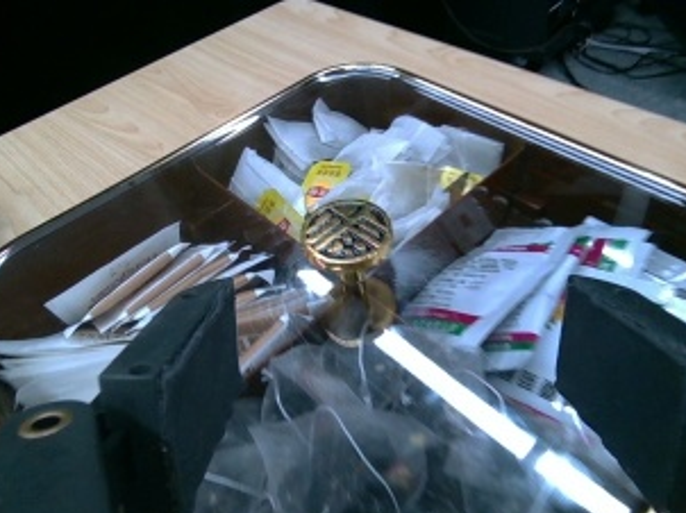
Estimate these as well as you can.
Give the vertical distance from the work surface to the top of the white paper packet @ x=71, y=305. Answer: ~4.7 cm
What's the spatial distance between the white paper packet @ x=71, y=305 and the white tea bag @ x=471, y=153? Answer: ~20.9 cm
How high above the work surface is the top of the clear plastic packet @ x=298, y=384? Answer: ~5.8 cm
